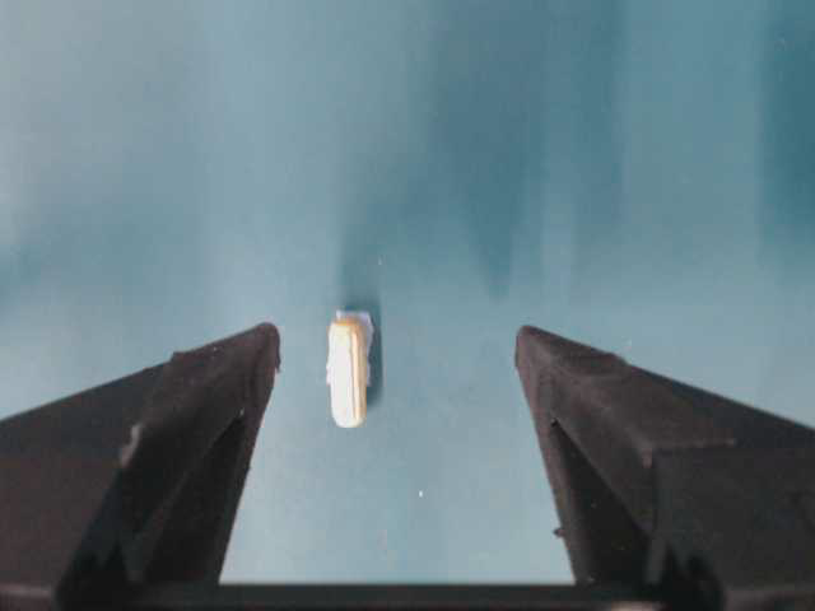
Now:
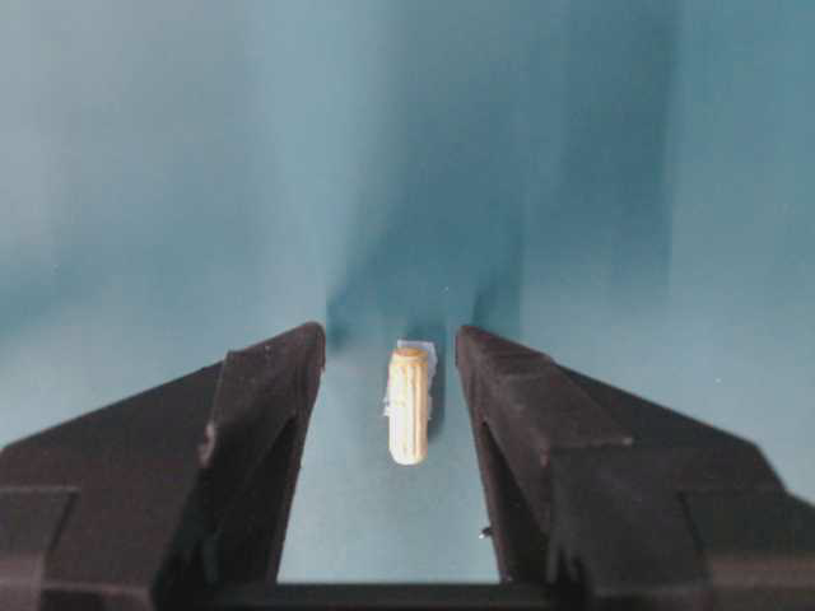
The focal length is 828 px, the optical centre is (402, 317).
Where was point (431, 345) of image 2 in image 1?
[367, 314]
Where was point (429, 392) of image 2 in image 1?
[367, 360]
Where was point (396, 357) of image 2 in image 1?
[335, 326]
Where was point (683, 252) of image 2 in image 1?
[598, 226]
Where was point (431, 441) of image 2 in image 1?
[370, 405]
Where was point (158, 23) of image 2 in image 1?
[102, 13]
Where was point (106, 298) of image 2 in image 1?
[60, 274]
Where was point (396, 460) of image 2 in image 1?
[338, 423]
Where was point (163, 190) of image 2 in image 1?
[111, 171]
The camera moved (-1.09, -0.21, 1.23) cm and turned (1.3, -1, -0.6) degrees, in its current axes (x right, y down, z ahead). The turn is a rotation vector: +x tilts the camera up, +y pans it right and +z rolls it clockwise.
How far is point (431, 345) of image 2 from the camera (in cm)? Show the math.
Match in image 1: (367, 314)
Lens distortion: small
Corrected for the turn = (367, 314) rotated by (-1.3, 1, 0.6) degrees = (381, 332)
Shift in x = 381 - 431 = -50 px
Pixels from centre = 381 - 402 = -21 px
Depth = (focal length · move right - pixels from centre · move ahead) / shift = (828 · (-1.09) - (-21) · 1.23) / (-50) = (-902.52 - (-25.83)) / (-50) = -876.69 / (-50) = 17.5 cm
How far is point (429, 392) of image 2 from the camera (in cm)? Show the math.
Match in image 1: (367, 360)
Lens distortion: small
Corrected for the turn = (367, 360) rotated by (-1.3, 1, 0.6) degrees = (381, 379)
Shift in x = 381 - 429 = -48 px
Pixels from centre = 381 - 402 = -21 px
Depth = (focal length · move right - pixels from centre · move ahead) / shift = (828 · (-1.09) - (-21) · 1.23) / (-48) = (-902.52 - (-25.83)) / (-48) = -876.69 / (-48) = 18.3 cm
